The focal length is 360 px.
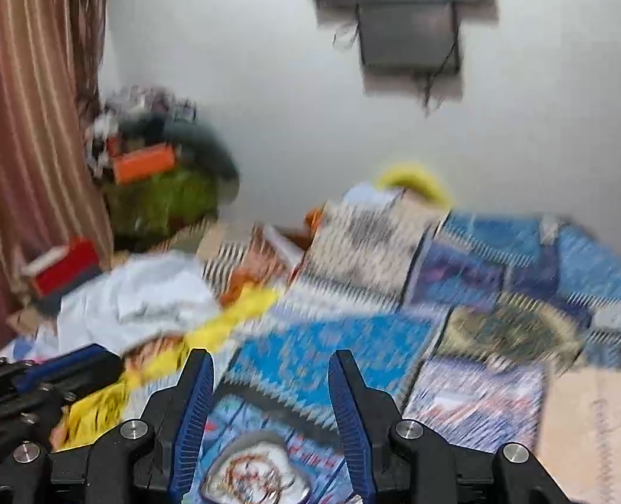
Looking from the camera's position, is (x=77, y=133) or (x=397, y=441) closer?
(x=397, y=441)

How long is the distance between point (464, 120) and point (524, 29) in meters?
0.49

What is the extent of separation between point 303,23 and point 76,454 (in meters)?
1.70

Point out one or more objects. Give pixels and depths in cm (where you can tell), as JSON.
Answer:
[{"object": "heart-shaped tray", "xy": [219, 501], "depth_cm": 25.4}, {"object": "patchwork bedspread", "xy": [591, 412]}]

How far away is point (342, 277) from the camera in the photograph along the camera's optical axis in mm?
724

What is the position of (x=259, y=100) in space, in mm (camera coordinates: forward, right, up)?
(1642, -228, 732)

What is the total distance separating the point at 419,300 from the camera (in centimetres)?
67.6

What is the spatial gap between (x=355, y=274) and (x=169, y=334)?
0.42 m

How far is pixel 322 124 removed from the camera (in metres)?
1.58

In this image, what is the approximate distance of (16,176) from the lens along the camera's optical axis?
1.32m

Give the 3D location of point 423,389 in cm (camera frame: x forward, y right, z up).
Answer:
(39.7, 13.7, -15.9)

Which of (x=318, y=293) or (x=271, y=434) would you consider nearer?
(x=271, y=434)

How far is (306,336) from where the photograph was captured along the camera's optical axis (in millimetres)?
485

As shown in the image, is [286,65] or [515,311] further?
[286,65]

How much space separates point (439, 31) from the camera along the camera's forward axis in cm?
114.0

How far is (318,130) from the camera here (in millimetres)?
1601

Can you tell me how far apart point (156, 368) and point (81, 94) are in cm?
183.8

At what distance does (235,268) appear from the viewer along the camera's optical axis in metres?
1.11
